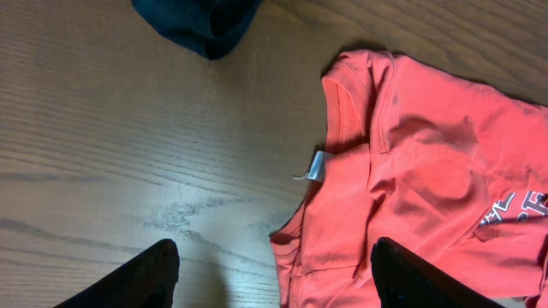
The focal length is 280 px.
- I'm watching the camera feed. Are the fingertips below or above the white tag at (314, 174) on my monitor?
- Below
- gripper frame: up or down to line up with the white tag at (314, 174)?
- Down
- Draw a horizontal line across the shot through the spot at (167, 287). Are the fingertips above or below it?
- Above
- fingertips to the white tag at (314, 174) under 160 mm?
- Nope
